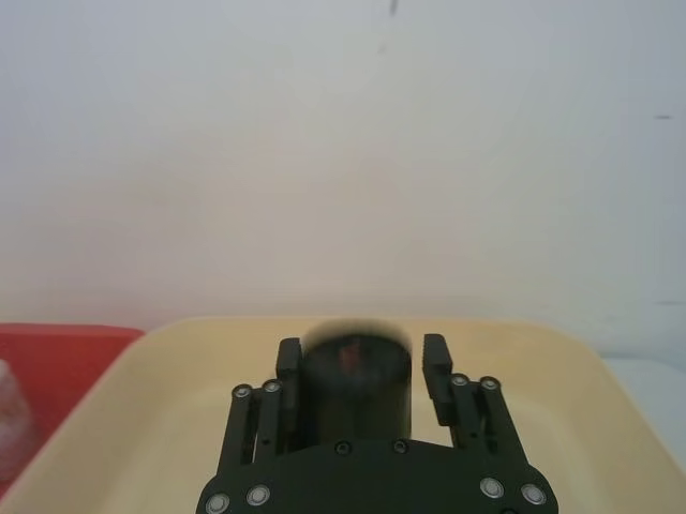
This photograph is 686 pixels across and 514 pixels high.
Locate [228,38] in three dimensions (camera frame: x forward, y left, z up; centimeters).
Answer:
(29.6, 7.8, 15.5)

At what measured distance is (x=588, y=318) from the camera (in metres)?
0.339

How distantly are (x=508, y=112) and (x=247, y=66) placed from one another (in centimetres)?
18.6

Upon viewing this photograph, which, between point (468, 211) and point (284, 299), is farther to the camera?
point (284, 299)

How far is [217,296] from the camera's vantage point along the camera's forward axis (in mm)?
402

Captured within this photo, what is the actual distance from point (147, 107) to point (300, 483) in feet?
1.046

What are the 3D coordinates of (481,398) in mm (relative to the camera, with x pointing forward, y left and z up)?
(147, -50, -50)

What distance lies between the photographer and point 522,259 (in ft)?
1.078

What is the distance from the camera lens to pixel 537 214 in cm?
31.1

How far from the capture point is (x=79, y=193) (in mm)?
380

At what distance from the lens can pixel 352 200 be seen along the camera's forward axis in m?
0.335

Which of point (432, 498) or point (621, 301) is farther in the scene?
point (621, 301)

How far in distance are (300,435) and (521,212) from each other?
0.244m

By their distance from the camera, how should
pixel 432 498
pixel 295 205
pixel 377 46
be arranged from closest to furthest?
pixel 432 498, pixel 377 46, pixel 295 205

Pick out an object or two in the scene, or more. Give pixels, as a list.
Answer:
- garbage bag (354, 376)

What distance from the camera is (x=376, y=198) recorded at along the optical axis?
330 mm

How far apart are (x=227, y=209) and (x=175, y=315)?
135 mm

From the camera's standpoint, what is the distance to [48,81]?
0.338 meters
